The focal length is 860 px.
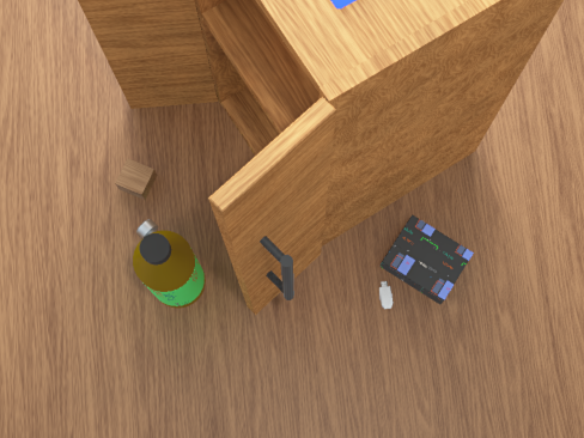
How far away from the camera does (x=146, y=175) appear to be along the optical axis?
105.3cm

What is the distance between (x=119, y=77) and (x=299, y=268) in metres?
0.304

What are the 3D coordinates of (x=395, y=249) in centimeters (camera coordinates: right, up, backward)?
(12.4, -3.7, -102.2)

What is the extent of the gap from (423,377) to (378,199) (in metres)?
0.219

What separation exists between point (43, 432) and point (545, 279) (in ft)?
2.046

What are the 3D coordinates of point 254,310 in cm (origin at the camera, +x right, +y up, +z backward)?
(-4.3, -10.6, -99.4)

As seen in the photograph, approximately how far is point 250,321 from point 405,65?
1.569 ft

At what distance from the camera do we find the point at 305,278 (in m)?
1.041

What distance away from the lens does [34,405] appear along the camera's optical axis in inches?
39.56

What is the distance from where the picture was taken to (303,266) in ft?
3.337

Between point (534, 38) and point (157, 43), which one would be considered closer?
point (534, 38)

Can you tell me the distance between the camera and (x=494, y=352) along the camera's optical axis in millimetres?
1015

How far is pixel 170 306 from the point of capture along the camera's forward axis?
103.2cm

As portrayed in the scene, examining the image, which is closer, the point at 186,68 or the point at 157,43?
the point at 157,43

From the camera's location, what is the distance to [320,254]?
1.044 m

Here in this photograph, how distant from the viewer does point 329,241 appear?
1050 millimetres
